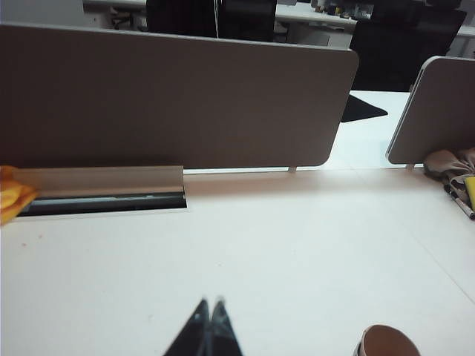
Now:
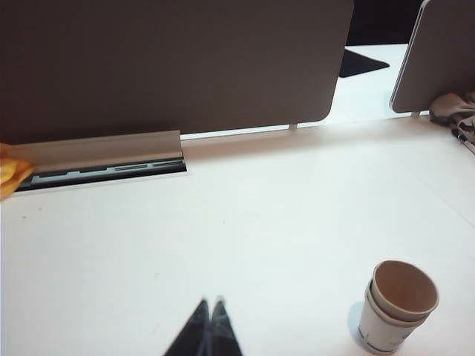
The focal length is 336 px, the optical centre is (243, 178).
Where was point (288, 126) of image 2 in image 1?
[287, 168]
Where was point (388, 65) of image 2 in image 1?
[387, 113]
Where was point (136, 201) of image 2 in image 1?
[135, 235]
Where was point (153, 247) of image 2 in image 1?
[148, 285]
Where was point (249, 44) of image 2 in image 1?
[257, 92]
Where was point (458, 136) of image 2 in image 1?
[450, 193]
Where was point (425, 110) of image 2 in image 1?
[420, 163]
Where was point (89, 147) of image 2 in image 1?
[94, 176]
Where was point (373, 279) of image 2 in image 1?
[362, 343]
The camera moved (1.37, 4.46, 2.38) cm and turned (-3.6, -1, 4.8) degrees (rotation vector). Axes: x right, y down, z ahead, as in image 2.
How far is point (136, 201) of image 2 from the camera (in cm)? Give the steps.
In image 1: (135, 235)
Lens distortion: small
Without the rotation = (135, 235) rotated by (3.6, 1, -4.8) degrees = (147, 222)
Disparity in y = 222 - 201 = 21 px
Pixels from centre = 222 - 178 = 44 px
Depth = (focal length * move down - pixels from centre * move ahead) / disparity = (336 * 4.46 - 44 * 2.38) / 21 = (1498.56 - 104.72) / 21 = 1393.84 / 21 = 66.4 cm
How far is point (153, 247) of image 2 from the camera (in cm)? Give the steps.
In image 1: (148, 285)
Lens distortion: small
Without the rotation = (148, 285) rotated by (3.6, 1, -4.8) degrees = (164, 269)
Disparity in y = 269 - 247 = 22 px
Pixels from centre = 269 - 178 = 91 px
Depth = (focal length * move down - pixels from centre * move ahead) / disparity = (336 * 4.46 - 91 * 2.38) / 22 = (1498.56 - 216.58) / 22 = 1281.98 / 22 = 58.3 cm
